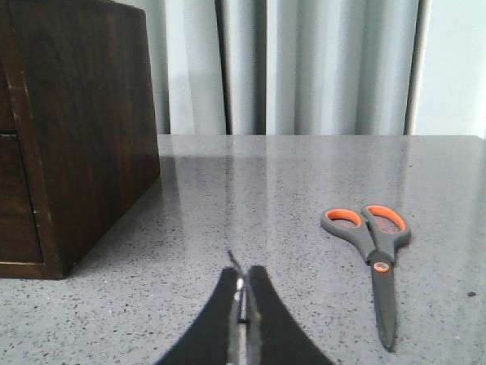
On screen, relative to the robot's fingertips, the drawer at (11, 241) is higher.
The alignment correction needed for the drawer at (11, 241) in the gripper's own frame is 0.17 m left and 0.07 m down.
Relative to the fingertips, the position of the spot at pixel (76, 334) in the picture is lower.
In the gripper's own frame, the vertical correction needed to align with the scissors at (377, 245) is 0.09 m down.
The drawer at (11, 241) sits 0.25 m from the gripper's fingertips.
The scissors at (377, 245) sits 0.24 m from the gripper's fingertips.
